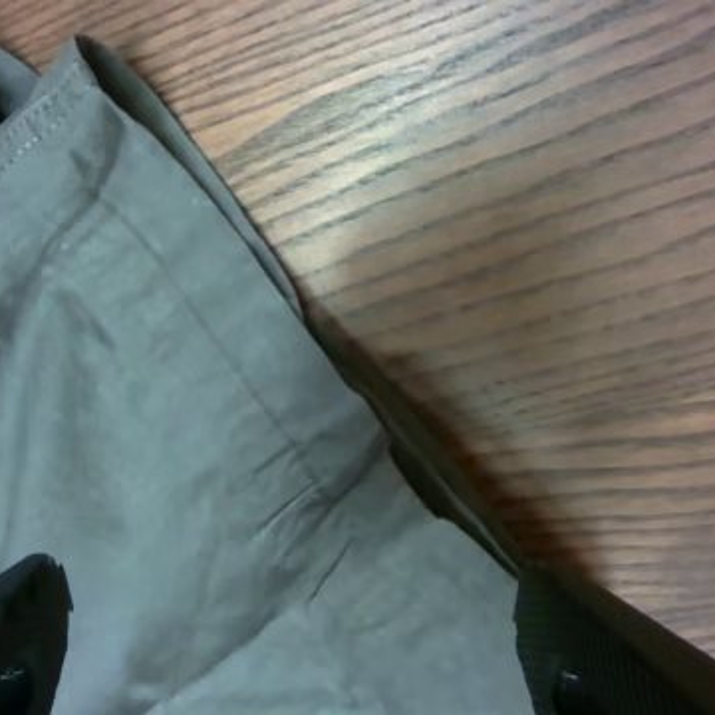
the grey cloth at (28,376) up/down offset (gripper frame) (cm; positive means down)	4.1
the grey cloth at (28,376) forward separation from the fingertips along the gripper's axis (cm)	15.3
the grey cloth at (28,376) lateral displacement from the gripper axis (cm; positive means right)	-10.3
